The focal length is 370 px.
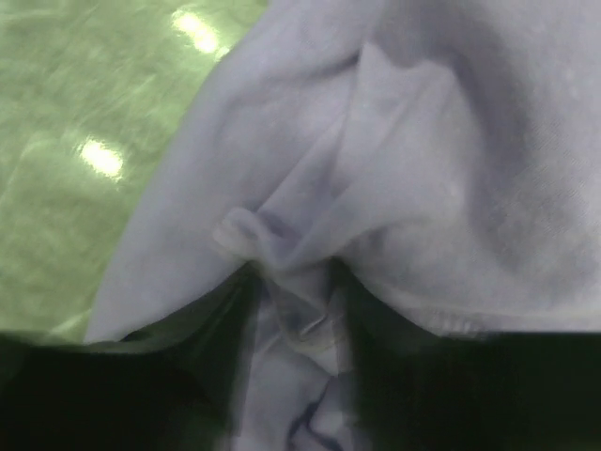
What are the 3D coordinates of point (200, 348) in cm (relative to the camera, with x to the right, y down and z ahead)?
(-2.1, 2.5, 7.3)

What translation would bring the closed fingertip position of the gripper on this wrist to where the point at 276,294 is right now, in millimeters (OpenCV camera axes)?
(-7, 10, 0)

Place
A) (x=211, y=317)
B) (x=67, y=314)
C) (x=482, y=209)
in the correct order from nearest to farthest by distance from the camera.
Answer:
(x=211, y=317)
(x=482, y=209)
(x=67, y=314)

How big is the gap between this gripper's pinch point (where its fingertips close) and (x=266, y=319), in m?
0.027

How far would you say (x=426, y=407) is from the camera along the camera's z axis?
0.043 m

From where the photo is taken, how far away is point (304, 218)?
139mm

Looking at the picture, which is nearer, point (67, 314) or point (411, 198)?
point (411, 198)

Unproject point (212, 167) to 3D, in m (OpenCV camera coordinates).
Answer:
(-0.036, -0.021, 0.139)

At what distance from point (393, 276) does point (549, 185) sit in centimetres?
5.6

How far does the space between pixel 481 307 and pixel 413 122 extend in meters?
0.068

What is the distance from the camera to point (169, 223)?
0.145 metres

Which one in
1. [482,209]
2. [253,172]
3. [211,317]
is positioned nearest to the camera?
[211,317]

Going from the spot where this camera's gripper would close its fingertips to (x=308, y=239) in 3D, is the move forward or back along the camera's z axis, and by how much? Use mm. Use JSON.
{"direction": "back", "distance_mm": 20}

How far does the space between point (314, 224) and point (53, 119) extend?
0.117 m

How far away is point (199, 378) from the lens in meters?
0.072

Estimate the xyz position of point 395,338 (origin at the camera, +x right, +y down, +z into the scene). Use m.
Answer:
(0.017, 0.023, 0.073)

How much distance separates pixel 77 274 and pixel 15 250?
0.092 ft

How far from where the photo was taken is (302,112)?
0.135 meters

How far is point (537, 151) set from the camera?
102 mm

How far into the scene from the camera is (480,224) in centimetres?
12.0

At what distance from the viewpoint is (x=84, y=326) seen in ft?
0.550

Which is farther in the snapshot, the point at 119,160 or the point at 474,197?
the point at 119,160

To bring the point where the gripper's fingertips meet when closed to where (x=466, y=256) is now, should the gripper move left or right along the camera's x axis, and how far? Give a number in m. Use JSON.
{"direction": "right", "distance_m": 0.059}

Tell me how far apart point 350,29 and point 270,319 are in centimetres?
11.5

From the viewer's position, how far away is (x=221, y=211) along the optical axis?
0.145 m

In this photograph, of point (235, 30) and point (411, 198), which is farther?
point (235, 30)

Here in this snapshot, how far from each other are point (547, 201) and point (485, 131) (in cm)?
2.7
